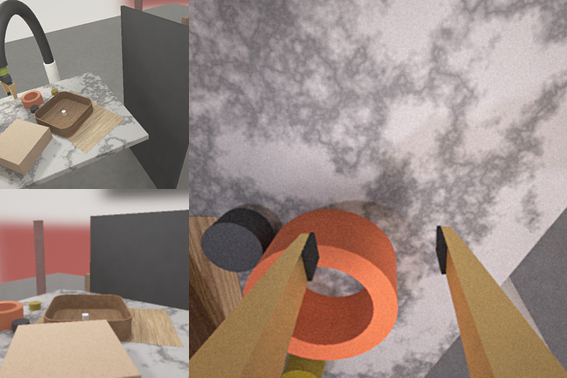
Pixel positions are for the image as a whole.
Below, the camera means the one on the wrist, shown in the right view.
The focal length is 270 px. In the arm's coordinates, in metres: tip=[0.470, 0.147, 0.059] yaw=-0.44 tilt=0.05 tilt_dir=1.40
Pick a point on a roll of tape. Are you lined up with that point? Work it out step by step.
Roll of tape: pixel (346, 314)
Going straight down, the gripper lands at: (381, 184)
Offset right in the image ~ -0.035 m
Offset up in the image ~ -0.111 m
Image right, in the arm's axes = (cos(yaw), sin(yaw)) = (cos(-0.44), sin(-0.44)) = (0.905, -0.426)
Image up, in the arm's axes = (-sin(yaw), cos(yaw)) = (0.426, 0.905)
Move = offset right * image right + offset up * image up = -0.035 * (0.905, -0.426) + (-0.111) * (0.426, 0.905) = (-0.079, -0.086) m
Target = tip + move = (0.470, 0.147) + (-0.079, -0.086) = (0.391, 0.061) m
Length of the move = sqrt((-0.079)**2 + (-0.086)**2) = 0.117 m
Lined up (within 0.02 m)? 0.117 >= 0.02, so no
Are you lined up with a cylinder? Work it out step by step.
Cylinder: pixel (237, 240)
Going straight down, the gripper lands at: (381, 184)
Offset right in the image ~ -0.109 m
Offset up in the image ~ -0.030 m
Image right, in the arm's axes = (cos(yaw), sin(yaw)) = (cos(-0.44), sin(-0.44)) = (0.905, -0.426)
Image up, in the arm's axes = (-sin(yaw), cos(yaw)) = (0.426, 0.905)
Move = offset right * image right + offset up * image up = -0.109 * (0.905, -0.426) + (-0.030) * (0.426, 0.905) = (-0.111, 0.019) m
Target = tip + move = (0.470, 0.147) + (-0.111, 0.019) = (0.359, 0.166) m
Length of the move = sqrt((-0.111)**2 + 0.019**2) = 0.113 m
Lined up (within 0.02 m)? 0.113 >= 0.02, so no
